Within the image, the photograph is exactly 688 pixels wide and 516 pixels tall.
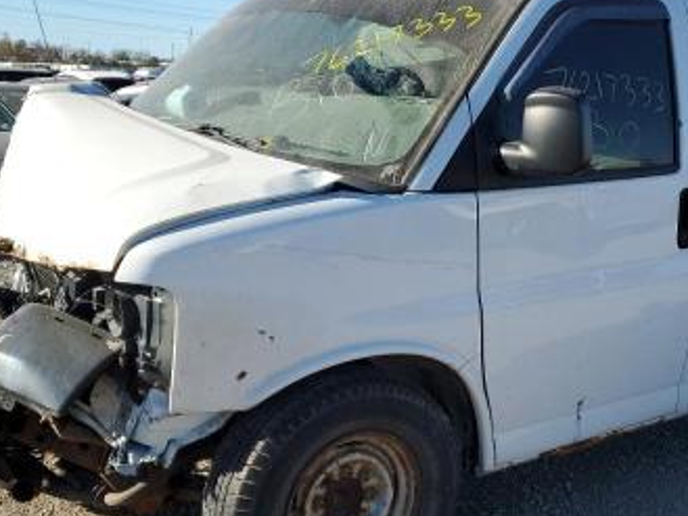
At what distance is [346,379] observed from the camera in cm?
345

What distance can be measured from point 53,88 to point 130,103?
0.31 metres

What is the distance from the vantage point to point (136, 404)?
3.34 m

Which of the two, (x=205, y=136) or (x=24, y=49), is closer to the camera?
(x=205, y=136)

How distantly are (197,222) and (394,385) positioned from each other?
2.79 feet

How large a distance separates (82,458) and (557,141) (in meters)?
1.89

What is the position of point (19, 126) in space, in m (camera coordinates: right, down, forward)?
(-1.22, -0.50, 4.23)

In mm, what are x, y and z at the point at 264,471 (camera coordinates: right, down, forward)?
(-243, 657, 3310)

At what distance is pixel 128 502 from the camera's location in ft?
11.5

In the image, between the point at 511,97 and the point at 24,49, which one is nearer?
the point at 511,97

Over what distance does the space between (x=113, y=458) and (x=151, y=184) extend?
85 centimetres

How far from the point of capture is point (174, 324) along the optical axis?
314cm

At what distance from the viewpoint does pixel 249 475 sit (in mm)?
3308

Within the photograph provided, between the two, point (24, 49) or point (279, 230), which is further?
point (24, 49)

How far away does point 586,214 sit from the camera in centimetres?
388

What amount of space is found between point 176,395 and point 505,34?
1686 millimetres

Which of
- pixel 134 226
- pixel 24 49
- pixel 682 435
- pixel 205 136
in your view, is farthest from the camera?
pixel 24 49

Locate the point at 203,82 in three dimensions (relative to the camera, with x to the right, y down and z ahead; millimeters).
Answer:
(-562, -711, 4465)

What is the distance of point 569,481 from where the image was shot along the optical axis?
4744 mm

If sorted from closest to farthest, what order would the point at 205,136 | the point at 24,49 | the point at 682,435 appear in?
1. the point at 205,136
2. the point at 682,435
3. the point at 24,49

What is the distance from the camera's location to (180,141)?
383 cm

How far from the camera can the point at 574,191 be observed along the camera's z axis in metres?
3.84

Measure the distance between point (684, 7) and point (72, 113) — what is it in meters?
2.46
